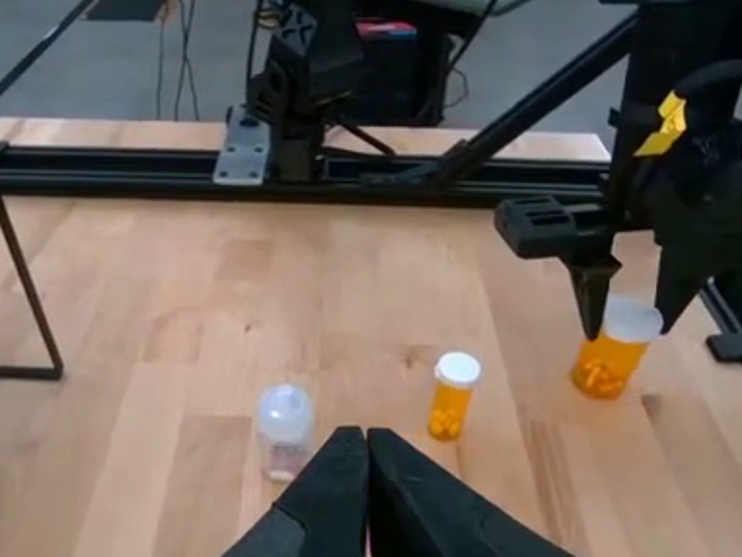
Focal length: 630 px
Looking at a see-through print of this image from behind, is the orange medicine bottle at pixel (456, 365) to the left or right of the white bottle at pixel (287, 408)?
left

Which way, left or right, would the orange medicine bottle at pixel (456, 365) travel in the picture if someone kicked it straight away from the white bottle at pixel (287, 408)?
right

